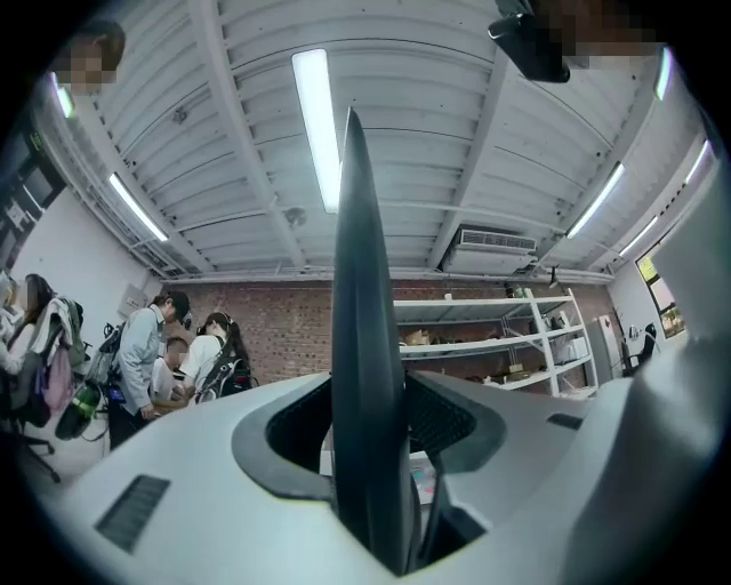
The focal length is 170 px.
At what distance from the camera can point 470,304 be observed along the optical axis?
1569 millimetres

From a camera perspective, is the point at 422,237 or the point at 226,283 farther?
the point at 226,283

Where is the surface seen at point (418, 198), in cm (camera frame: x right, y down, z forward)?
(57.0, -100.6, 169.3)

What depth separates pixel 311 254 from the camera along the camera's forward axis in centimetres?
250.9

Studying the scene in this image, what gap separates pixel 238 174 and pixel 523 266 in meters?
3.970

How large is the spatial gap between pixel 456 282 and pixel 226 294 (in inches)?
143.50

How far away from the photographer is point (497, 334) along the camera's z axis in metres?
2.004

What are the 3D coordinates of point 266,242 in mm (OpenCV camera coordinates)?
(-1446, -706, 2268)

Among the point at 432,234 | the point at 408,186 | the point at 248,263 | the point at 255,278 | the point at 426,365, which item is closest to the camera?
the point at 408,186

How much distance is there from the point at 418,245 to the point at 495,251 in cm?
105.7

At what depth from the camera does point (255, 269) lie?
2.588m

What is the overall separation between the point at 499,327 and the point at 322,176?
2743 millimetres

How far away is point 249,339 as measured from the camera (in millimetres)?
2048

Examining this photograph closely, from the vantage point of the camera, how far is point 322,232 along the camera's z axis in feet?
7.036

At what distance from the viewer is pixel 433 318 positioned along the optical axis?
195.9cm

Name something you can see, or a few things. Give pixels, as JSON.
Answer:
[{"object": "thin dark panel", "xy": [363, 286]}]

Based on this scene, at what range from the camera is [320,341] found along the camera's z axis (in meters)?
2.044

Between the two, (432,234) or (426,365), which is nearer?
(426,365)
